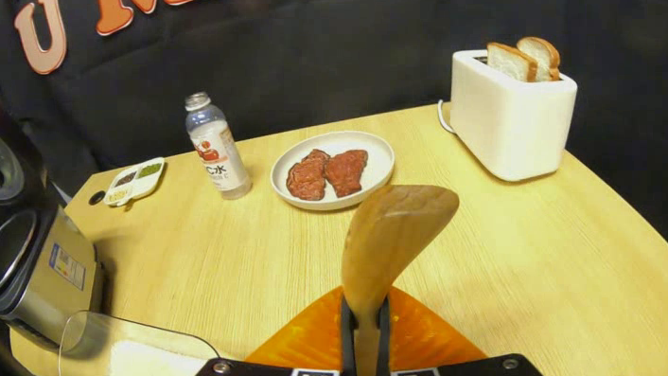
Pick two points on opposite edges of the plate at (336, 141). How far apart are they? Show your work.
Actual size ≈ 19.3 cm
Opposite edges: (272, 170), (391, 170)
Apparent size = 391 − 272 = 119 px
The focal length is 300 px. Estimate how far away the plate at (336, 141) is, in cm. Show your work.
Distance = focal length × actual size ÷ apparent size = 300 × 19.3 ÷ 119 = 48.7 cm
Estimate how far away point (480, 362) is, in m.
0.065
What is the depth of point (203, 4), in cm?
48.4
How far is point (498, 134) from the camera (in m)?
0.365
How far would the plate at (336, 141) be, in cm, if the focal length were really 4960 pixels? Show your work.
Distance = focal length × actual size ÷ apparent size = 4960 × 19.3 ÷ 119 = 804.4 cm
